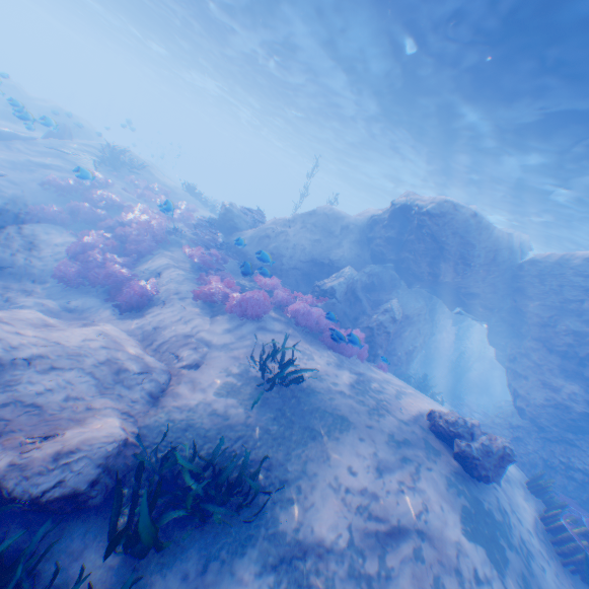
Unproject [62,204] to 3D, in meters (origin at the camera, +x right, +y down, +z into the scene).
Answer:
(-10.97, -4.29, 15.17)

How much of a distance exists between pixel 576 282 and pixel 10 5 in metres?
107

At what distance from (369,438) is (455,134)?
16515 millimetres

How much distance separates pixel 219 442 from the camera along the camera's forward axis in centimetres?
557

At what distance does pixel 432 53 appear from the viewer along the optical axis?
11829 millimetres

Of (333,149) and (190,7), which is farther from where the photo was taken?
(333,149)

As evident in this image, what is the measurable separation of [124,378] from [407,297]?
11812mm

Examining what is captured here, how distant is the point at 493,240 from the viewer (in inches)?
510

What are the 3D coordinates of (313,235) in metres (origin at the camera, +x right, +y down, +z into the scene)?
(0.90, -2.76, 15.00)

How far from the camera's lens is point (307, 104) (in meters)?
24.8

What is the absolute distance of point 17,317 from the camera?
255 inches

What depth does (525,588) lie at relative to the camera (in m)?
6.00

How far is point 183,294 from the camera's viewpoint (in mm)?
10805

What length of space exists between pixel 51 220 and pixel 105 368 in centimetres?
1101

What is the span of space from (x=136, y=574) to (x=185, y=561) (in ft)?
1.91

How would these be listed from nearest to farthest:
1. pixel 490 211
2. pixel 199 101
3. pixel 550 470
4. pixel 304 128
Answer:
pixel 550 470 → pixel 490 211 → pixel 304 128 → pixel 199 101

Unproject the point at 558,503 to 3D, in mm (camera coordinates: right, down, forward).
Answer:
(6989, 5520, 8808)

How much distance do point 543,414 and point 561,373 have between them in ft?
5.44

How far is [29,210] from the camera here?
539 inches

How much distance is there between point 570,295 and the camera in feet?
39.8

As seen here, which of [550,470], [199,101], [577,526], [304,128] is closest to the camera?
[577,526]

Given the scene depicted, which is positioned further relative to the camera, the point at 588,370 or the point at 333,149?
the point at 333,149

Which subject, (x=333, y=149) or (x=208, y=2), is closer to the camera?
(x=208, y=2)
